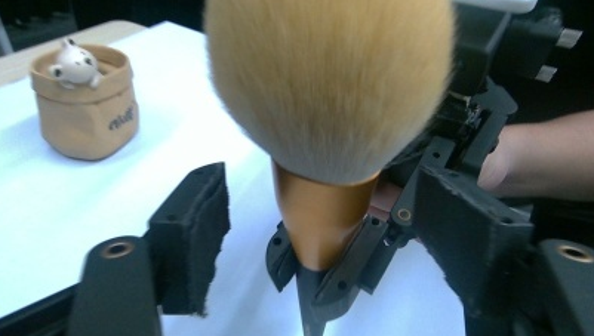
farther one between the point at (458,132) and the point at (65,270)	point at (65,270)
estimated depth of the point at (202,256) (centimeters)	8.1
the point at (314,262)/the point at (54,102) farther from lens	point at (54,102)
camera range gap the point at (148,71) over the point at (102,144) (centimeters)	14.0
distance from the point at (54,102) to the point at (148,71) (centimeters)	18.5
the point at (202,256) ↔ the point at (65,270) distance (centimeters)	20.0
